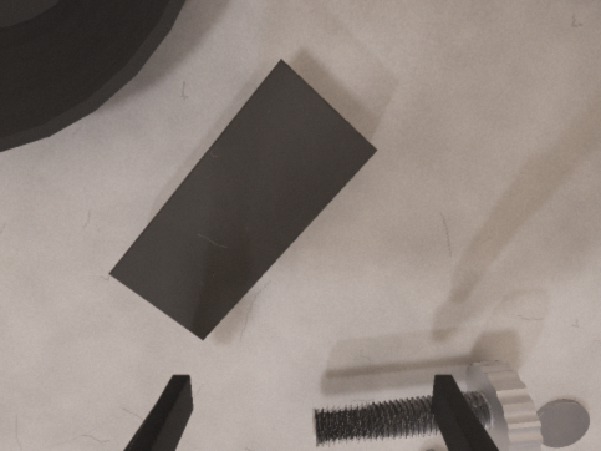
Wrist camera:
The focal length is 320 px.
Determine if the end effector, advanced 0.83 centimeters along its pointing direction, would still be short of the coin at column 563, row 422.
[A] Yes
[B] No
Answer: [A] Yes
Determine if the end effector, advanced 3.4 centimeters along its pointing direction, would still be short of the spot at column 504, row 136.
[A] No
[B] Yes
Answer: [A] No
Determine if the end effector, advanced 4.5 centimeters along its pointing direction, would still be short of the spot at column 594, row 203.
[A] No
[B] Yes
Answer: [A] No
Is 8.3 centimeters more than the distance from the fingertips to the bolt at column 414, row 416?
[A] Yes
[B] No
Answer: [A] Yes
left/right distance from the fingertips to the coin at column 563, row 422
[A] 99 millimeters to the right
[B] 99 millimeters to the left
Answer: [A] 99 millimeters to the right
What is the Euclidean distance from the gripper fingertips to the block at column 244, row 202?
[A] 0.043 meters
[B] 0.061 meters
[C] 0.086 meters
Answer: [B] 0.061 meters
